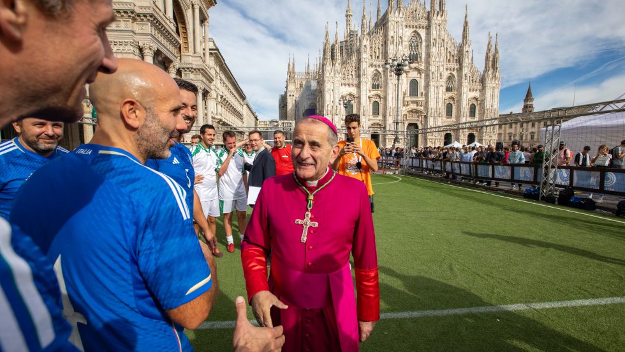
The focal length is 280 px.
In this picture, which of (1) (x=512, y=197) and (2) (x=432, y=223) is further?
(1) (x=512, y=197)

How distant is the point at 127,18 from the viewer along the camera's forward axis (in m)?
16.5

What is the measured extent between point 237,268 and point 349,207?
3446 mm

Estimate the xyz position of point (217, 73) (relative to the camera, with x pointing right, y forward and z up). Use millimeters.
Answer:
(-13023, 38906, 14120)

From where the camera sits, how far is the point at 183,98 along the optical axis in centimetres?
302

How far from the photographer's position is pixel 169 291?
1013 mm

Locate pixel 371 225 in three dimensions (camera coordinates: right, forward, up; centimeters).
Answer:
(42, 203, -35)

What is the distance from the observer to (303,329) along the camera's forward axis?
1.83 m

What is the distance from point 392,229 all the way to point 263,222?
5490 millimetres

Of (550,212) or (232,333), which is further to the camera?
(550,212)

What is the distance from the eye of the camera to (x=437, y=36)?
46188mm

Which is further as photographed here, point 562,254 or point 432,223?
point 432,223

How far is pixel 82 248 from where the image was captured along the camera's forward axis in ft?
3.02

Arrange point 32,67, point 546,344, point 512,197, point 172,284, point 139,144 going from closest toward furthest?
point 32,67 → point 172,284 → point 139,144 → point 546,344 → point 512,197

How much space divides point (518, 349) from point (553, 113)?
33.8ft

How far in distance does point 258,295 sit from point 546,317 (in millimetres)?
3586

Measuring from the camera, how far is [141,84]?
1211mm

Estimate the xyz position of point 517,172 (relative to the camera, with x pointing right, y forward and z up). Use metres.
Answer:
(8.67, 11.97, 0.13)

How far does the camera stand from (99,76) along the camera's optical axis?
1.27 metres

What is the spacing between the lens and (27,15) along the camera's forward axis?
0.51 metres

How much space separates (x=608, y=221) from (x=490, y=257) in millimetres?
5302

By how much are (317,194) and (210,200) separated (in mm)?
4281

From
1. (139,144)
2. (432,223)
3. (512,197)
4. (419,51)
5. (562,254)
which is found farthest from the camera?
(419,51)
